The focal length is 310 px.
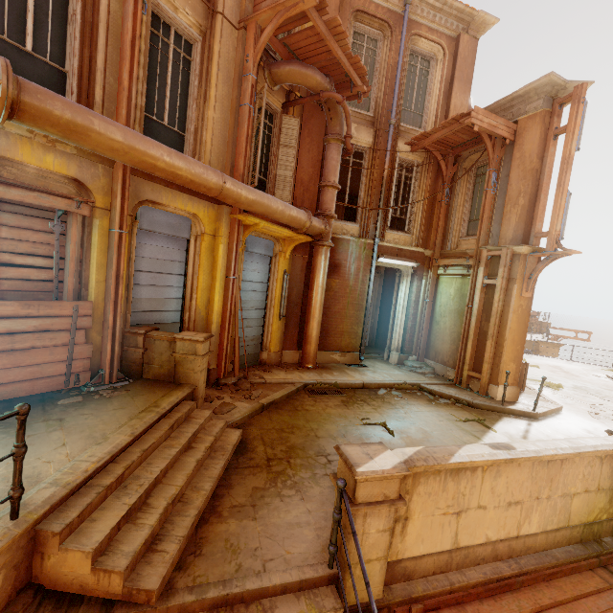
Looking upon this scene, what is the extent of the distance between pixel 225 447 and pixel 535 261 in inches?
374

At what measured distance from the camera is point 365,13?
1017 cm

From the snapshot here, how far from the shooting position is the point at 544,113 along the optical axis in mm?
8641

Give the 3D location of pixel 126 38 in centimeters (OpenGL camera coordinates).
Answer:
(-297, 443, -507)

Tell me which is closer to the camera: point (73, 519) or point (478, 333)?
point (73, 519)

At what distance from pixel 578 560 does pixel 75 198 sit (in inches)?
359

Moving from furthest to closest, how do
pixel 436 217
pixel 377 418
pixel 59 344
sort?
pixel 436 217
pixel 377 418
pixel 59 344

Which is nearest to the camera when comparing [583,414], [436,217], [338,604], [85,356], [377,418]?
[338,604]

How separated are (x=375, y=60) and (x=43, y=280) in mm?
12124

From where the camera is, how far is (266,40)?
690 centimetres

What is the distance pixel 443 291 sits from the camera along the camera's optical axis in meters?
11.4

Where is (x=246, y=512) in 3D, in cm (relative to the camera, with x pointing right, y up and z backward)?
(-76, -261, -388)

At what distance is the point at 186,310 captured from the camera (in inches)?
282

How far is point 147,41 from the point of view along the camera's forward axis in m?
5.71

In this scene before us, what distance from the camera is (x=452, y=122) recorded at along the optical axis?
9445 millimetres

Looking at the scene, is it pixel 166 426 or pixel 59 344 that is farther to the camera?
pixel 59 344

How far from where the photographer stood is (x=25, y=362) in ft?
15.3

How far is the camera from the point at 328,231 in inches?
379

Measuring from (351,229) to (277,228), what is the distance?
3753mm

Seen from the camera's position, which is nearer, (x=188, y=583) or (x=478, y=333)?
(x=188, y=583)

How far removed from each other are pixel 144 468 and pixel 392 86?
1286 cm

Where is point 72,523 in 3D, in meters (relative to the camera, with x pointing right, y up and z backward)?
(-2.16, -2.00, -2.82)

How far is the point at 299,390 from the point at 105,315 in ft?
16.1
